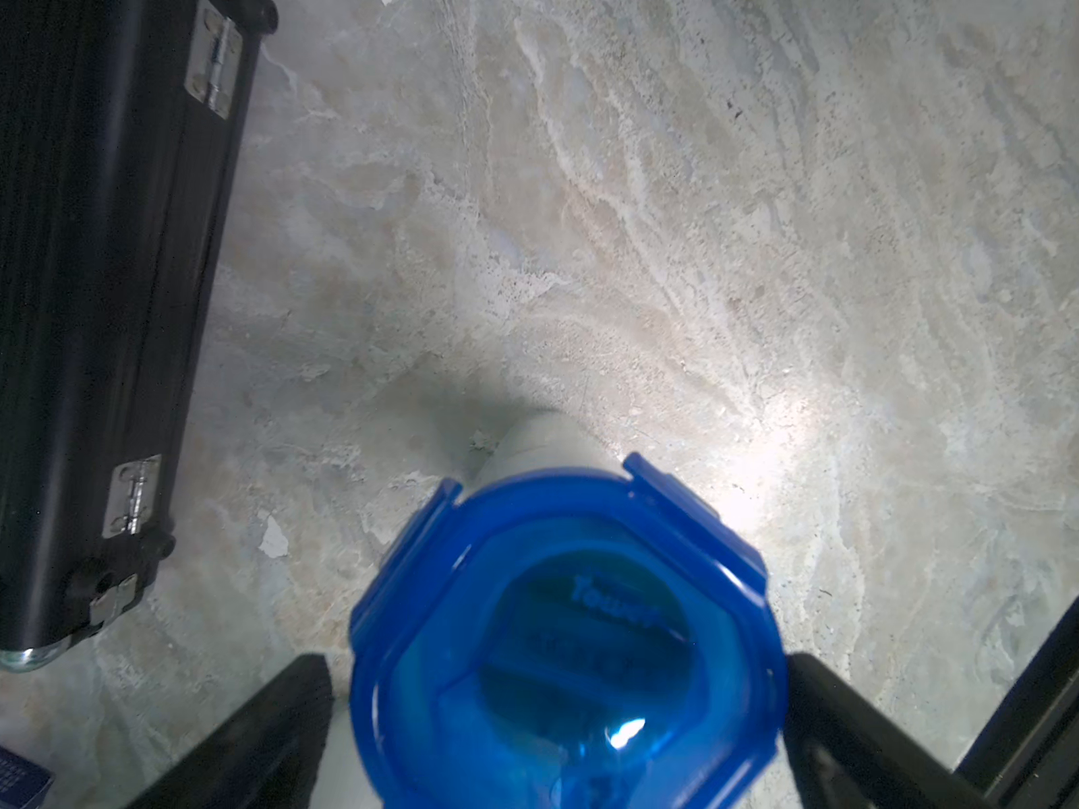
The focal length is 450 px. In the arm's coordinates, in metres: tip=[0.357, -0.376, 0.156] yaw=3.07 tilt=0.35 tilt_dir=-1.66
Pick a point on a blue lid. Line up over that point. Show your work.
Blue lid: pixel (655, 683)
Going straight down, the gripper lands at: (548, 670)
Gap right in the picture ≈ 0.022 m
Gap up in the picture ≈ 0.000 m
Picture right, in the arm's axes = (cos(yaw), sin(yaw)) = (cos(3.07), sin(3.07)) = (-0.997, 0.072)
Picture up, in the arm's axes = (-sin(yaw), cos(yaw)) = (-0.072, -0.997)
Move = gap right × picture right + gap up × picture up = 0.022 × (-0.997, 0.072) + 0.000 × (-0.072, -0.997) = (-0.022, 0.002) m
Goal = tip + move = (0.357, -0.376) + (-0.022, 0.002) = (0.335, -0.374) m
Distance to move = √((-0.022)² + 0.002²) = 0.022 m
Lined up to begin with (within 0.02 m)? 0.022 ≥ 0.02, so no
